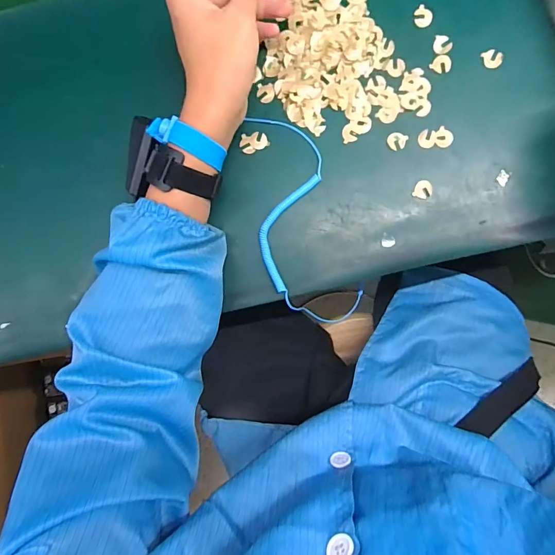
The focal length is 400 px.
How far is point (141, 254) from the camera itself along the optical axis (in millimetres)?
324

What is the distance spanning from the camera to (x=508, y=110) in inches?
15.41

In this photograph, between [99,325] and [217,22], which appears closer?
[217,22]

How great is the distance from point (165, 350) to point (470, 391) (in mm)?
367

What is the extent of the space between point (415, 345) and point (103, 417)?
386 mm

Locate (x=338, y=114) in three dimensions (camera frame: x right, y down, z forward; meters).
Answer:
(0.061, -0.163, 0.399)

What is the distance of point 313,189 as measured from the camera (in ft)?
1.33

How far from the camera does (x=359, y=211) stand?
0.40m

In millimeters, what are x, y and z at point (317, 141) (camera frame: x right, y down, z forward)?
(41, -137, 401)

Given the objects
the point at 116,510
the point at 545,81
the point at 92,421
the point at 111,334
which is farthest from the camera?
the point at 545,81

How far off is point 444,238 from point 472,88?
0.15m

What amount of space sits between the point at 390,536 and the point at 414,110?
363mm

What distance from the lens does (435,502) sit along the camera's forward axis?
11.10 inches

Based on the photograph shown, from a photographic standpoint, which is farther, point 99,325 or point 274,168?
point 274,168

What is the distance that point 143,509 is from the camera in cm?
29.8

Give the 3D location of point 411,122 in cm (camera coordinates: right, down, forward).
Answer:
(13.3, -15.3, 39.6)

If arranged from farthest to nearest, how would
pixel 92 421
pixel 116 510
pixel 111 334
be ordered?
pixel 111 334 → pixel 92 421 → pixel 116 510

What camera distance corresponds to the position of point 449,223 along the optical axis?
394mm

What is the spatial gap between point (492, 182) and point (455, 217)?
5.1cm

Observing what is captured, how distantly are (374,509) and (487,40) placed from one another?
1.427 ft

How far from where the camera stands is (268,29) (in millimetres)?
380

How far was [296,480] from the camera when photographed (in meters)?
0.37

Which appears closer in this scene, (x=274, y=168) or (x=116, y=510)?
(x=116, y=510)
